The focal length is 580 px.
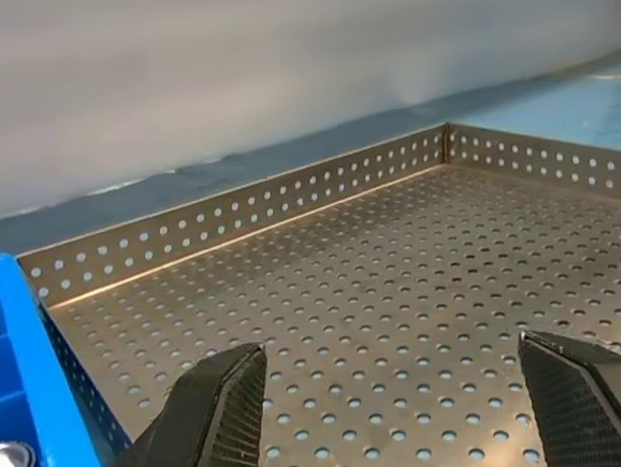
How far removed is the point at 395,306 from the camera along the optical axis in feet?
1.184

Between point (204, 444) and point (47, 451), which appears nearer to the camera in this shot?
point (204, 444)

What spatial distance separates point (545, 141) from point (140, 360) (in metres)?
0.398

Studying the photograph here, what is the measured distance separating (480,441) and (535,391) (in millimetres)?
162

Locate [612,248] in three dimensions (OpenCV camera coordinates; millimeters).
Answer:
(211, 11, 394)

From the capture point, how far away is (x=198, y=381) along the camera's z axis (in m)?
0.084

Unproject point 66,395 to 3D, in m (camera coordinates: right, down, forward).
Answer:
(-0.089, 0.060, 0.212)

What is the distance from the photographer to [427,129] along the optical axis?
23.77 inches

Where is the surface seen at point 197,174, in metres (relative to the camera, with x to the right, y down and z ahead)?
(-0.134, -0.070, 0.709)

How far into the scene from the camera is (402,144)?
0.590 metres

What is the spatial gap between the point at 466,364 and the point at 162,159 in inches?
22.33

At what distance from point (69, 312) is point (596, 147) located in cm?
43.7

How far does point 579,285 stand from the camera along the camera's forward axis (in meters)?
0.354

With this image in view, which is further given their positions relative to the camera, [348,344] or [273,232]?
[273,232]

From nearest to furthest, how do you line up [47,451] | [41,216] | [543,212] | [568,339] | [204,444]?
[204,444] < [568,339] < [47,451] < [543,212] < [41,216]

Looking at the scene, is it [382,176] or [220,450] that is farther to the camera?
[382,176]

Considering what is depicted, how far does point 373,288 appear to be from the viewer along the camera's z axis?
388 millimetres

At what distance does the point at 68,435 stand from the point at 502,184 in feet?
1.486

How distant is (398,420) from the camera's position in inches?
10.39

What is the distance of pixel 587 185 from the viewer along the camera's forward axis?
1.621 ft

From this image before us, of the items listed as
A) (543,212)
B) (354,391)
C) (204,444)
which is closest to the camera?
(204,444)

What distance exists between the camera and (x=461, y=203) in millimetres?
514
